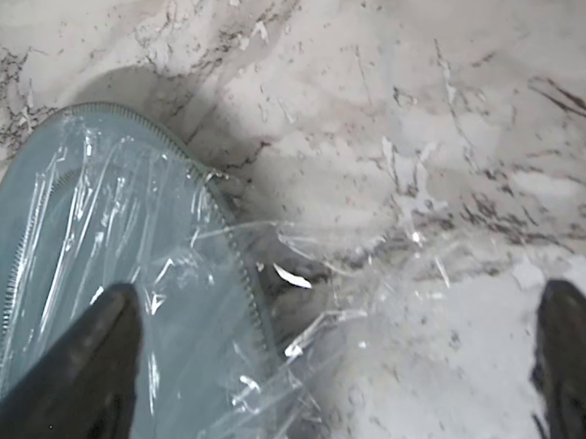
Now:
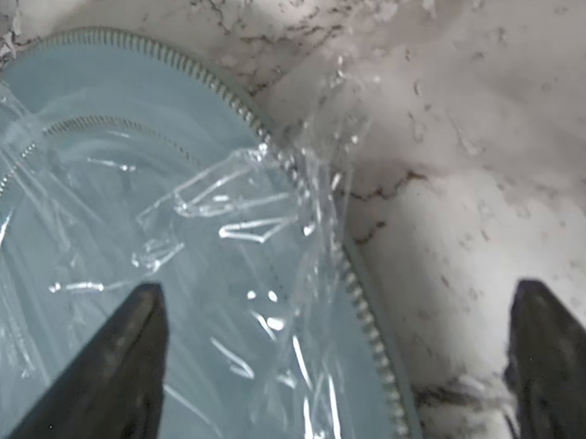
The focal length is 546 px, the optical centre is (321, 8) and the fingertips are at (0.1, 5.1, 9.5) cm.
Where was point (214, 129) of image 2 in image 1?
[147, 153]
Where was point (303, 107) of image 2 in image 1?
[202, 116]
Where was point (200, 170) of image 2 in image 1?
[141, 183]
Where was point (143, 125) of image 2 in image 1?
[107, 162]
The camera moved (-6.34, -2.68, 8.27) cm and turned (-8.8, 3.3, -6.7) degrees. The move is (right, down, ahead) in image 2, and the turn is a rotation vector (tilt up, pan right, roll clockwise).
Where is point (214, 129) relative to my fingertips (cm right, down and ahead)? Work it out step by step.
In image 1: (147, 153)
Lens distortion: small
Corrected for the turn = (147, 153) rotated by (8.8, -3.3, 6.7) degrees = (106, 46)
Disparity in x = 106 - 214 = -108 px
Pixels from centre = 106 - 321 = -215 px
Depth = (focal length * move right - pixels from centre * move ahead) / disparity = (546 * (-6.34) - (-215) * 8.27) / (-108) = (-3461.64 - (-1778.05)) / (-108) = -1683.59 / (-108) = 15.6 cm
Right of the camera ≈ -3.1 cm
Down from the camera ≈ 3.3 cm
Offset = (right, down, depth) - fingertips = (-3.1, 3.3, 15.6) - (0.1, 5.1, 9.5) = (-3.2, -1.8, 6.1) cm
Between the fingers? no
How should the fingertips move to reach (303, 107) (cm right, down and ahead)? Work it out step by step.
In image 1: (202, 116)
Lens distortion: small
Corrected for the turn = (202, 116) rotated by (8.8, -3.3, 6.7) degrees = (164, 16)
Disparity in x = 164 - 303 = -139 px
Pixels from centre = 164 - 321 = -157 px
Depth = (focal length * move right - pixels from centre * move ahead) / disparity = (546 * (-6.34) - (-157) * 8.27) / (-139) = (-3461.64 - (-1298.39)) / (-139) = -2163.25 / (-139) = 15.6 cm
Right of the camera ≈ -0.5 cm
Down from the camera ≈ 2.6 cm
Offset = (right, down, depth) - fingertips = (-0.5, 2.6, 15.6) - (0.1, 5.1, 9.5) = (-0.6, -2.5, 6.1) cm
Between the fingers? no
